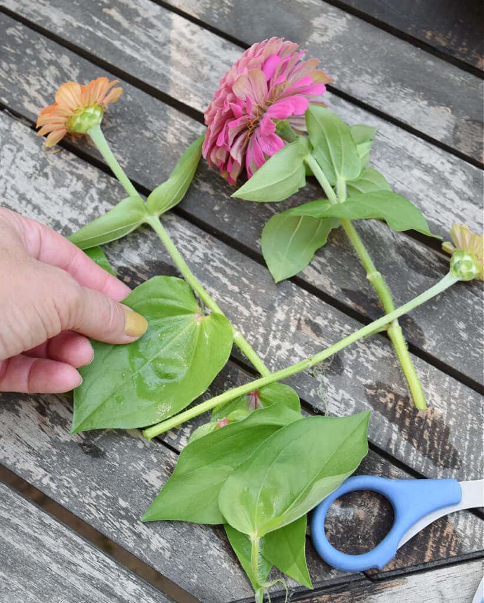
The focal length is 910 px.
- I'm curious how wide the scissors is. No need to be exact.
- ~0.07 metres
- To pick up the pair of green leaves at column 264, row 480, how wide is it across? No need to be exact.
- ~0.08 metres
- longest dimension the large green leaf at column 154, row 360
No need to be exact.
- ~0.08 metres
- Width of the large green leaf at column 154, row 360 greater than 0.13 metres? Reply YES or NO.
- NO
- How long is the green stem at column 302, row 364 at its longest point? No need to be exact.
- ~0.16 metres
